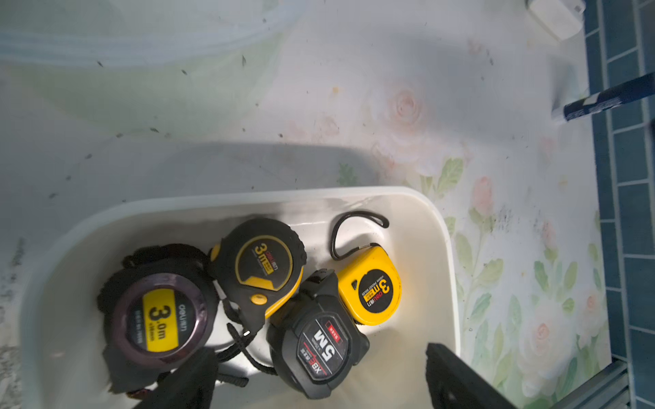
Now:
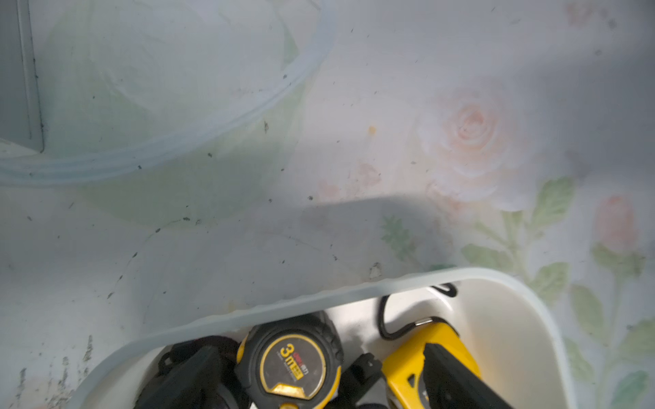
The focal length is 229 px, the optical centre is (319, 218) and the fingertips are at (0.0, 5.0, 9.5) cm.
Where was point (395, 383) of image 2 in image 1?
[342, 287]
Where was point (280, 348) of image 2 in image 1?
[254, 247]
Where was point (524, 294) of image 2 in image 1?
[432, 209]
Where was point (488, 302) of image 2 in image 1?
[408, 223]
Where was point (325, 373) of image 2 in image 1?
[291, 269]
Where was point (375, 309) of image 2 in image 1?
[328, 236]
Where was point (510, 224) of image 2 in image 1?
[425, 185]
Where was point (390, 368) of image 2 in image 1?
[339, 274]
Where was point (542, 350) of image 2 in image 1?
[439, 254]
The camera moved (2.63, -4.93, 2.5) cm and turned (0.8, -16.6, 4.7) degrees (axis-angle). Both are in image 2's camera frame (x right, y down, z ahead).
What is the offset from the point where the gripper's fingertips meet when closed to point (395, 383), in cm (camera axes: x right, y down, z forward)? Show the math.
Same point in image 1: (342, 287)
Lens distortion: small
Without the rotation = (342, 287) rotated by (-0.8, 16.6, -4.7) degrees = (420, 291)
Parallax in y = 291 - 383 = -92 px
Pixels from centre = 291 - 218 = 73 px
Depth = (focal length * move down - pixels from centre * move ahead) / parallax = (229 * (-4.93) - 73 * 2.5) / (-92) = (-1128.97 - 182.5) / (-92) = -1311.47 / (-92) = 14.3 cm
Right of the camera: about 4.7 cm
Down from the camera: about 9.6 cm
Offset = (right, down, depth) - fingertips = (4.7, 9.6, 14.3) - (0.0, 5.0, 9.5) = (4.7, 4.6, 4.8) cm
Between the fingers? no
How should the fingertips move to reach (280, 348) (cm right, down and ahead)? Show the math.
Same point in image 1: (254, 247)
Lens distortion: small
Without the rotation = (254, 247) rotated by (-0.8, 16.6, -4.7) degrees = (324, 252)
Parallax in y = 252 - 348 = -96 px
Pixels from centre = 252 - 218 = 34 px
Depth = (focal length * move down - pixels from centre * move ahead) / parallax = (229 * (-4.93) - 34 * 2.5) / (-96) = (-1128.97 - 85) / (-96) = -1213.97 / (-96) = 12.6 cm
Right of the camera: about -2.2 cm
Down from the camera: about 6.6 cm
Offset = (right, down, depth) - fingertips = (-2.2, 6.6, 12.6) - (0.0, 5.0, 9.5) = (-2.2, 1.6, 3.1) cm
Between the fingers? no
